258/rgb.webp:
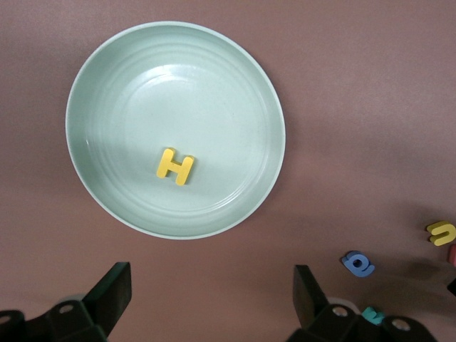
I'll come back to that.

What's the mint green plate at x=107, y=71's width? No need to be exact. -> About 20 cm, judging by the image.
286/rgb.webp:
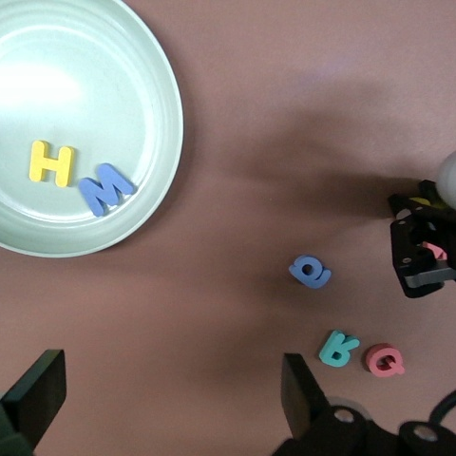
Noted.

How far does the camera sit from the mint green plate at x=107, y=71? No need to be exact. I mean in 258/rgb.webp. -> 24 cm or so.
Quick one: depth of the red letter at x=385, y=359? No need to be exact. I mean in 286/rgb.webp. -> That's 35 cm.
